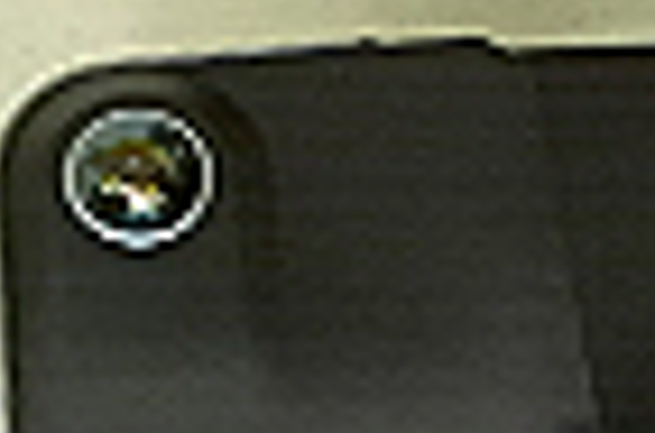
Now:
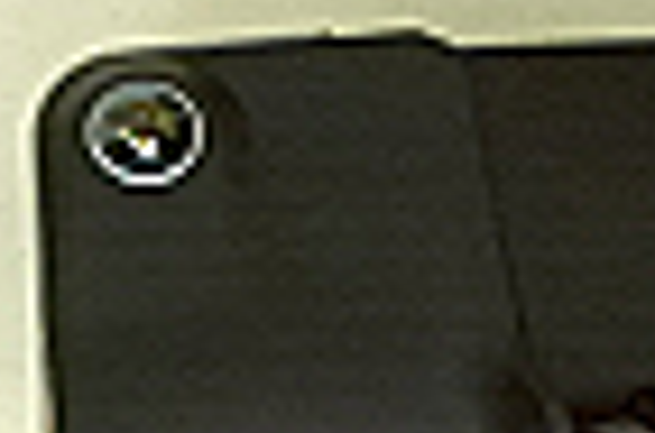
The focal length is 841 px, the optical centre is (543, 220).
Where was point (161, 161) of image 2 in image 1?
[161, 216]
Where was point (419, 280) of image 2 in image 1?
[482, 364]
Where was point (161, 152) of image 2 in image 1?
[161, 203]
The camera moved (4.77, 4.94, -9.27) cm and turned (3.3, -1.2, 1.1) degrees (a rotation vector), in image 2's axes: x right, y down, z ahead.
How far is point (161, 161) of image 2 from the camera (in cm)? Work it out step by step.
Same point in image 1: (161, 216)
Lens distortion: small
Without the rotation = (161, 216) rotated by (-3.3, 1.2, -1.1) degrees = (182, 271)
Shift in y = 271 - 161 = 110 px
Pixels from centre = 271 - 220 = 51 px
Depth = (focal length * move down - pixels from centre * move ahead) / shift = (841 * 4.94 - 51 * (-9.27)) / 110 = (4154.54 - (-472.77)) / 110 = 4627.31 / 110 = 42.1 cm
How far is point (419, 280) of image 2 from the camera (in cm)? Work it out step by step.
Same point in image 1: (482, 364)
Lens distortion: small
Without the rotation = (482, 364) rotated by (-3.3, 1.2, -1.1) degrees = (502, 415)
Shift in y = 415 - 280 = 135 px
Pixels from centre = 415 - 220 = 195 px
Depth = (focal length * move down - pixels from centre * move ahead) / shift = (841 * 4.94 - 195 * (-9.27)) / 135 = (4154.54 - (-1807.65)) / 135 = 5962.19 / 135 = 44.2 cm
